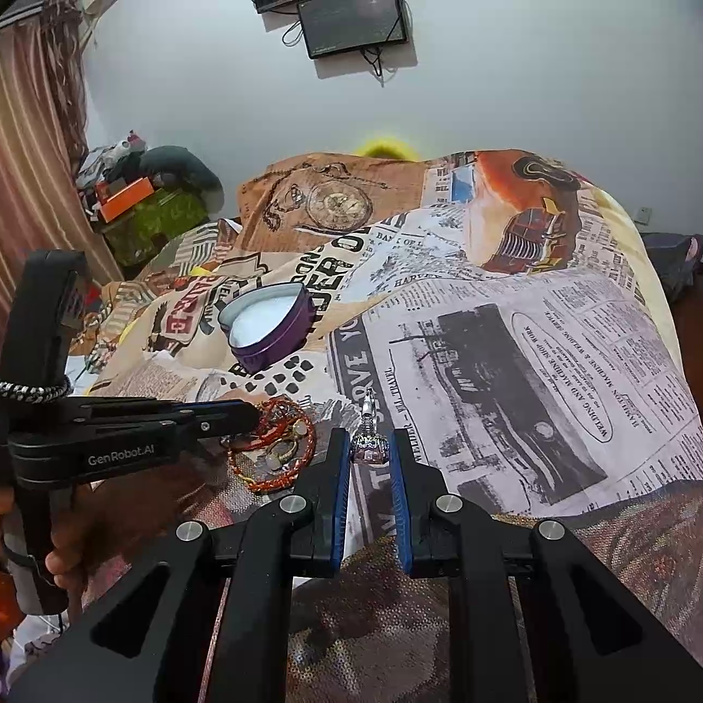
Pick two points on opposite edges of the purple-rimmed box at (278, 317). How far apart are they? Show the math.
Actual size ≈ 9.1 cm
Edges: (229, 343), (312, 300)
Size in pixels = √((312 − 229)² + (343 − 300)²) = 93 px
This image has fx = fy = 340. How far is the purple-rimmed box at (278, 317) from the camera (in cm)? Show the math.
Distance = focal length × actual size ÷ size in pixels = 340 × 9.1 ÷ 93 = 33.3 cm
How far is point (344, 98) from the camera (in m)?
1.072
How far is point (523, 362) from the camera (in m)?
0.223
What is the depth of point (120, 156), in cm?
108.5
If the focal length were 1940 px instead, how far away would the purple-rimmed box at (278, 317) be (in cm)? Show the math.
Distance = focal length × actual size ÷ size in pixels = 1940 × 9.1 ÷ 93 = 189.8 cm
